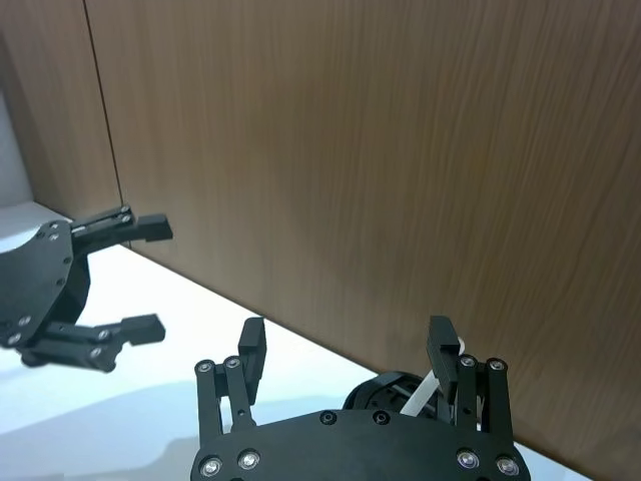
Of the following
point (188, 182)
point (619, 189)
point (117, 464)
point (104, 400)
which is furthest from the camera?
point (188, 182)

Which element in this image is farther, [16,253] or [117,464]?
[117,464]

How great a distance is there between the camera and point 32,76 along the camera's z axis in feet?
2.176

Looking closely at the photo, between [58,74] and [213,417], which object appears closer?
[213,417]

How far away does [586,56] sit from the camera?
256 mm

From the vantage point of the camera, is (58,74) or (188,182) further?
(58,74)

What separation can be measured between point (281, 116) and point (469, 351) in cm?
30.5

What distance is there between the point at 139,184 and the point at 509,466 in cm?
61.7

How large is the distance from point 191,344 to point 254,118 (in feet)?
0.936

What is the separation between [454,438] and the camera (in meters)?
0.114

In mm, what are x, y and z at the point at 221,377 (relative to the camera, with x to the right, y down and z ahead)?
(-36, 49, 140)

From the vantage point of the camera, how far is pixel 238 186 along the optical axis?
0.484 metres

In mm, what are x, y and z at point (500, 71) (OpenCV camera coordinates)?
(130, -124, 286)

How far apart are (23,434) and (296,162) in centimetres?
37.6

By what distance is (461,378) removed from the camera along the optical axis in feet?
0.454

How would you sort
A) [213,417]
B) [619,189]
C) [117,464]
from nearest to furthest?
[213,417], [619,189], [117,464]

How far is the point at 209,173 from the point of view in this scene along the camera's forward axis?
505 mm

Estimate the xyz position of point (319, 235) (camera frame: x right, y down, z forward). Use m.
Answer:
(-0.003, -0.005, 0.441)

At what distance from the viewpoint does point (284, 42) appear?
375 mm

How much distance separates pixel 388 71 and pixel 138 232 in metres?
0.236

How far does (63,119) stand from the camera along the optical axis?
65.9cm

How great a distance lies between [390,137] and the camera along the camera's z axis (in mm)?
352

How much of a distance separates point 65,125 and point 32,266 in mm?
556
